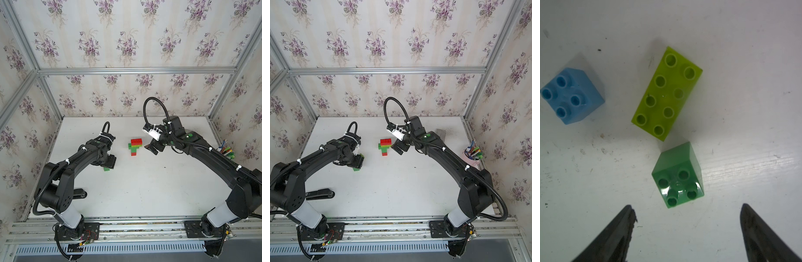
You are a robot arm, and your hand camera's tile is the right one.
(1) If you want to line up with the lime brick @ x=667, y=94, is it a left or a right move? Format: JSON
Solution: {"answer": "left"}
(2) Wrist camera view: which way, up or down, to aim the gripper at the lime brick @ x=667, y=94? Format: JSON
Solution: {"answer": "up"}
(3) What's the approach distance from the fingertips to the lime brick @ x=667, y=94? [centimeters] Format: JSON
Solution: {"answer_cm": 5.3}
